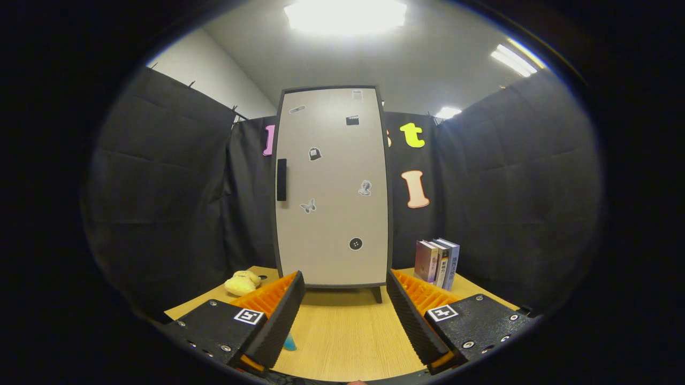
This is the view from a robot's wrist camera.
What does the tall beige cabinet at (332, 187) measure across in centimetres? Number only.

33.3

Depth to the tall beige cabinet at (332, 187), please. (in centimetres) Number only.

50.9

i need the depth for the black handle at (281, 179)
(in centimetres) Number only.

49.4

